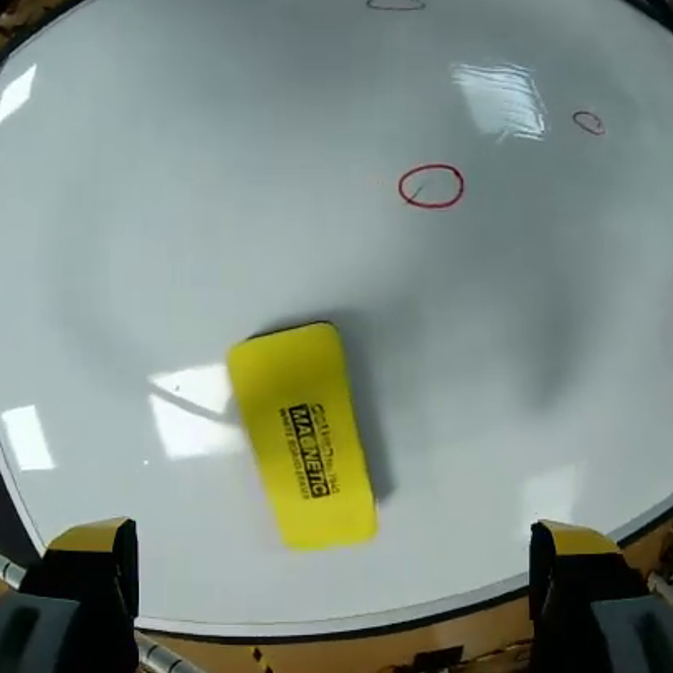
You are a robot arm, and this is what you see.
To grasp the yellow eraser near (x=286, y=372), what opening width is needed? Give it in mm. 47 mm
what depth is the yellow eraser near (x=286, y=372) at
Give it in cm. 14.7 cm
